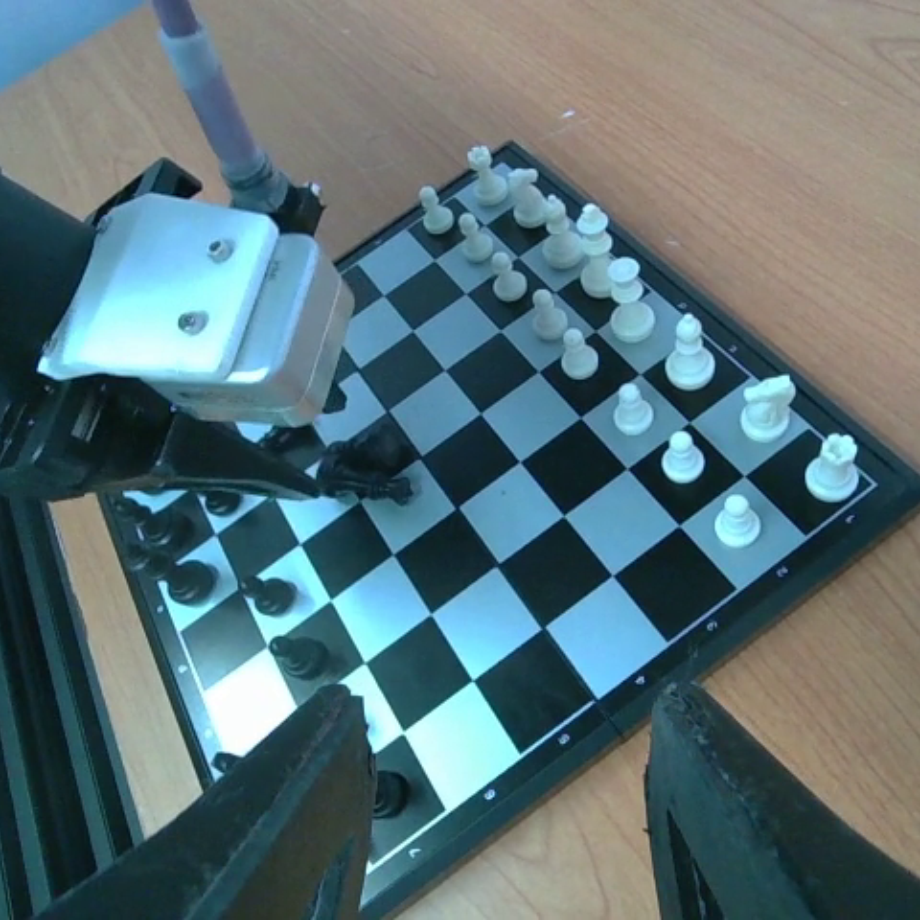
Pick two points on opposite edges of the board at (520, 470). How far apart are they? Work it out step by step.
Real size ~ 27.9 cm
Edge pixels: (187, 725), (726, 313)
Size in pixels = sqrt((726 - 187)**2 + (725 - 313)**2) = 678 px
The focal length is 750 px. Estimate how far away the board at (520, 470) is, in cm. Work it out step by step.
Depth = focal length * real size / size in pixels = 750 * 27.9 / 678 = 30.9 cm
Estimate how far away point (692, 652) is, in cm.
26.1
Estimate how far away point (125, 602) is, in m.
0.35
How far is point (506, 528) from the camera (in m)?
0.30
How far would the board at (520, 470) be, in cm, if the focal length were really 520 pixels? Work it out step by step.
Depth = focal length * real size / size in pixels = 520 * 27.9 / 678 = 21.4 cm
